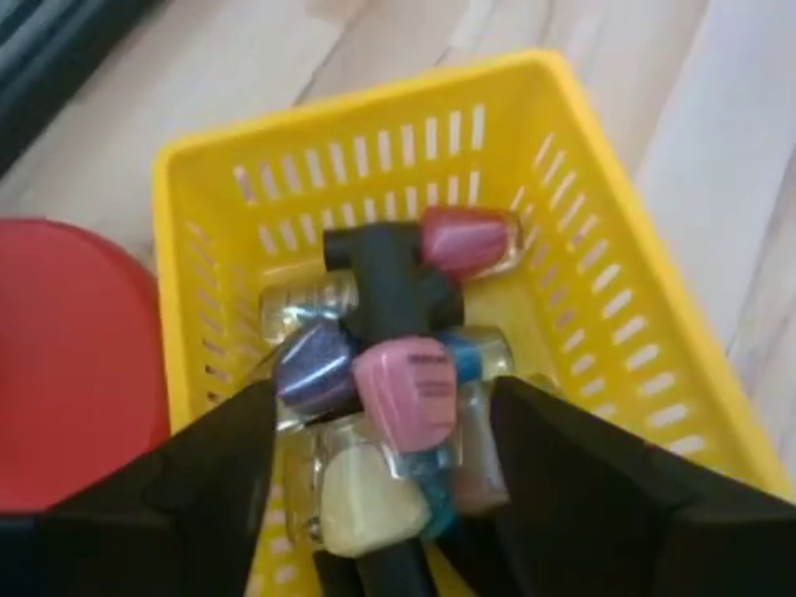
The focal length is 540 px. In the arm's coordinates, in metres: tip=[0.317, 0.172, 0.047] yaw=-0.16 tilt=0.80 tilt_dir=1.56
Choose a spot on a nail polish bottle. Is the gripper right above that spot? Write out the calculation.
Nail polish bottle: at (473, 237)
Spot straight below the gripper: (397, 419)
Error right in the picture ≈ 0.025 m
Error up in the picture ≈ 0.060 m
Picture right, in the arm's axes = (cos(yaw), sin(yaw)) = (cos(-0.16), sin(-0.16)) = (0.987, -0.159)
Picture up, in the arm's axes = (-sin(yaw), cos(yaw)) = (0.159, 0.987)
Move = error right × picture right + error up × picture up = 0.025 × (0.987, -0.159) + 0.060 × (0.159, 0.987) = (0.034, 0.055) m
Goal = tip + move = (0.317, 0.172) + (0.034, 0.055) = (0.351, 0.227) m
Length of the move = √(0.034² + 0.055²) = 0.065 m
Lined up (within 0.02 m)? 0.065 ≥ 0.02, so no
